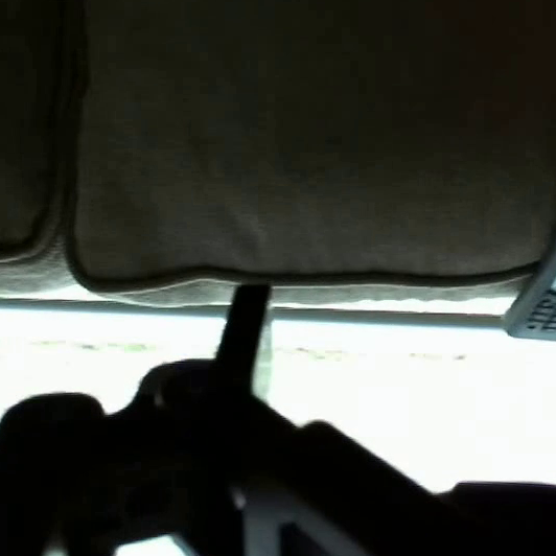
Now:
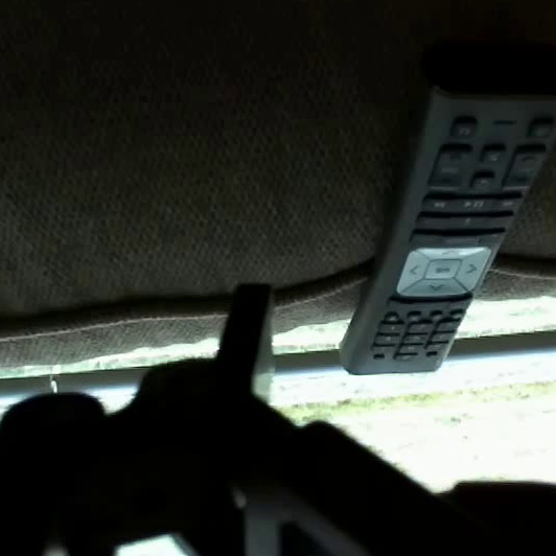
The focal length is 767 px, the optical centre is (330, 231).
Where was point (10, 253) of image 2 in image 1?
[308, 236]
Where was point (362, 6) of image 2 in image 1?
[552, 107]
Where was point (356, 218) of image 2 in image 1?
[530, 238]
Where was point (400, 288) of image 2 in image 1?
[554, 286]
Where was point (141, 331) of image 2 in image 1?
[372, 291]
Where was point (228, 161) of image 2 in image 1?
[453, 196]
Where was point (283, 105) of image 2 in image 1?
[493, 165]
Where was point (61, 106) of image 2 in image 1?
[355, 153]
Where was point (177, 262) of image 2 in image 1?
[408, 253]
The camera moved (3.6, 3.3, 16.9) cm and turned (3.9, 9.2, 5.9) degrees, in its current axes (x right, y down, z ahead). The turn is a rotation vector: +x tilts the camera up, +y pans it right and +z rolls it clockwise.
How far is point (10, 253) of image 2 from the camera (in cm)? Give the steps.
In image 1: (308, 236)
Lens distortion: small
Without the rotation = (308, 236) rotated by (-3.9, -9.2, -5.9) degrees = (186, 298)
Parallax in x = 186 - 10 = 176 px
Pixels from centre = 186 - 330 = -144 px
Depth = (focal length × move right - pixels from centre × move ahead) / parallax = (767 × 3.6 - (-144) × 16.9) / 176 = (2761.2 - (-2433.6)) / 176 = 5194.8 / 176 = 29.5 cm
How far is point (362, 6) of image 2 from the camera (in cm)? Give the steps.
In image 1: (552, 107)
Lens distortion: small
Without the rotation = (552, 107) rotated by (-3.9, -9.2, -5.9) degrees = (412, 148)
Parallax in y = 148 - 6 = 142 px
Pixels from centre = 148 - 231 = -83 px
Depth = (focal length × move down - pixels from centre × move ahead) / parallax = (767 × 3.3 - (-83) × 16.9) / 142 = (2531.1 - (-1402.7)) / 142 = 3933.8 / 142 = 27.7 cm
